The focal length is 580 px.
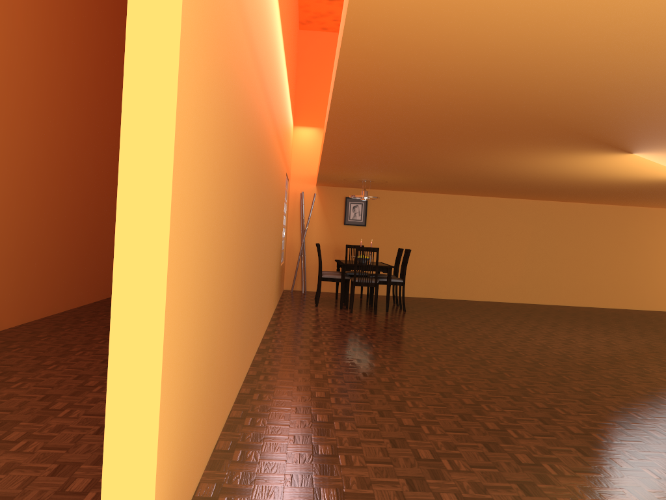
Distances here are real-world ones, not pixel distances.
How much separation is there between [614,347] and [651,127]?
2594mm

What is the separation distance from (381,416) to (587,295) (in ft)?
25.6

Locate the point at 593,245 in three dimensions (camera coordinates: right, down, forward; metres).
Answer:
(4.32, -0.08, 9.57)

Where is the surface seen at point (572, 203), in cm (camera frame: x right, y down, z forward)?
(396, -77, 954)

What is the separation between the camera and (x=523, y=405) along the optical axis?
3.25m

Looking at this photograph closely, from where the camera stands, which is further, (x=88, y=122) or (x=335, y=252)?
(x=335, y=252)

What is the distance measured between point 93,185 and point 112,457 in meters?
5.43

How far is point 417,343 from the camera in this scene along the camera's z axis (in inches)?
200

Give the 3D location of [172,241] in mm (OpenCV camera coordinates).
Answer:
(-388, -20, 1397)

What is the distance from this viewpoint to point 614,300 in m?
9.61

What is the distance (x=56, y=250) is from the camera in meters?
5.42

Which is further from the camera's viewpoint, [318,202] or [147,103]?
[318,202]

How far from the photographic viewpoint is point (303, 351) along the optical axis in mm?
4403

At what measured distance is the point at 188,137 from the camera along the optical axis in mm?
1501

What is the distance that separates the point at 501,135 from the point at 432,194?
5187 mm

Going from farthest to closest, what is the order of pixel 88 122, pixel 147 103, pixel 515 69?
pixel 88 122 > pixel 515 69 > pixel 147 103

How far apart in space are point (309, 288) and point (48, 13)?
554 cm

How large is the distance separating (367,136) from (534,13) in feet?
8.67

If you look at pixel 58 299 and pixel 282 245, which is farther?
pixel 282 245

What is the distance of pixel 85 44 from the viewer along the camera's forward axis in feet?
19.1

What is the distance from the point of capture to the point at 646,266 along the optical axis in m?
9.62

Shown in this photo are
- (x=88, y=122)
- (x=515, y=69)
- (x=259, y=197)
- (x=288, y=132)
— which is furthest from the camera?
(x=288, y=132)

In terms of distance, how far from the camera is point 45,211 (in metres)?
5.15
